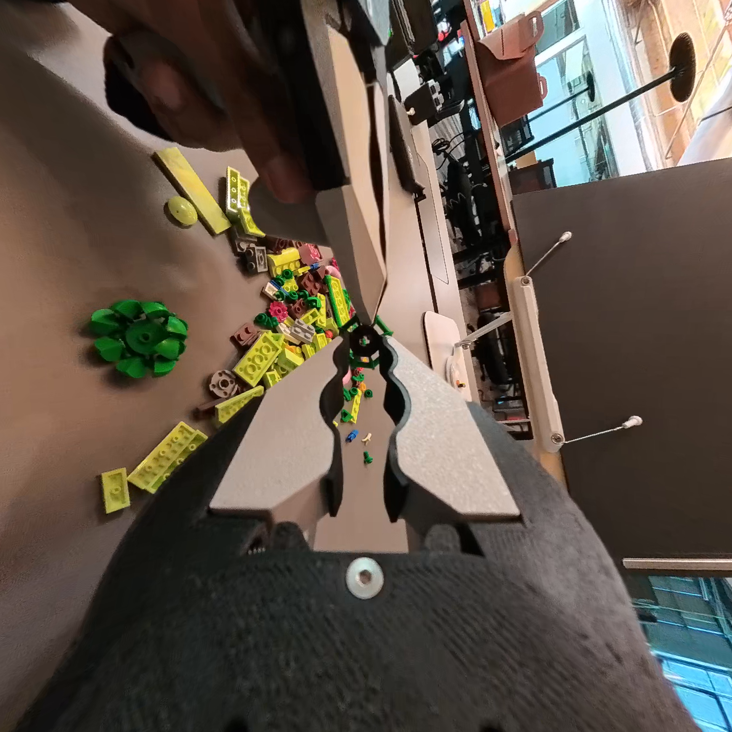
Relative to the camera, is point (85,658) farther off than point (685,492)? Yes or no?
no
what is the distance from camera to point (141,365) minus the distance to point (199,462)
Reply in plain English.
About 0.063 m further away.
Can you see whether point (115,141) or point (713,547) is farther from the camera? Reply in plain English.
My answer is point (713,547).
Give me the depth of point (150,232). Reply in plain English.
Depth: 0.161 m.
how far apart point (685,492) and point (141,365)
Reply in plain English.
Close to 0.483 m.
